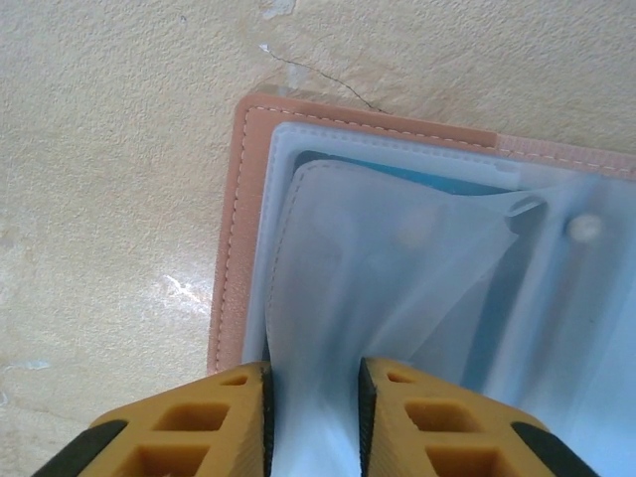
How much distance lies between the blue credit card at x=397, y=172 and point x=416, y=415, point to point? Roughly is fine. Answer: 2 inches.
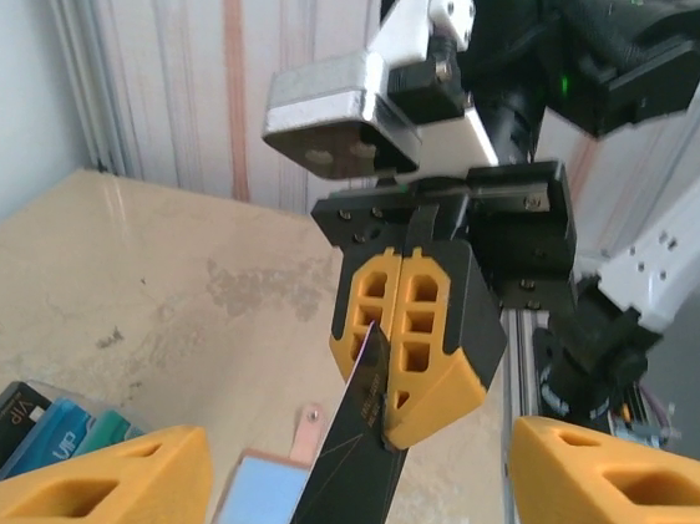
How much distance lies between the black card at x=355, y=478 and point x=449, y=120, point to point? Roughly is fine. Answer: 5 inches.
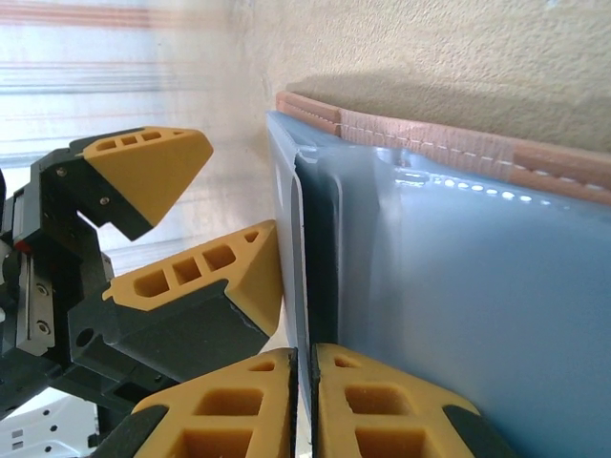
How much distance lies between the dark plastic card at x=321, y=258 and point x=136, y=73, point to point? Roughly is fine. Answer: 27 inches.
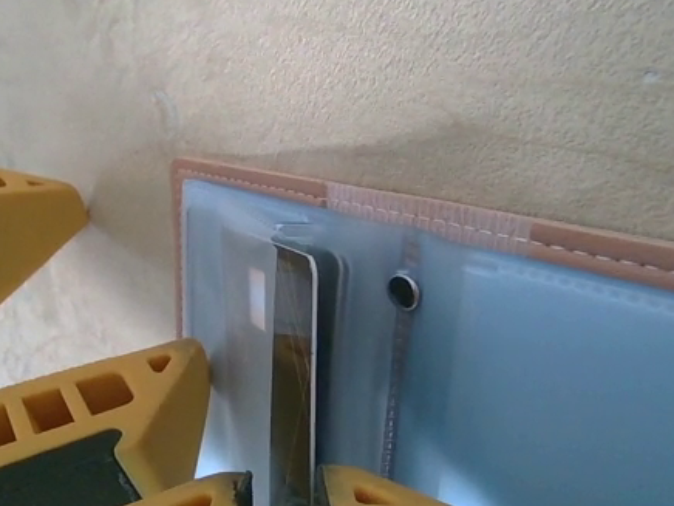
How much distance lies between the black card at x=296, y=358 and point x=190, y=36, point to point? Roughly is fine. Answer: 3 inches.
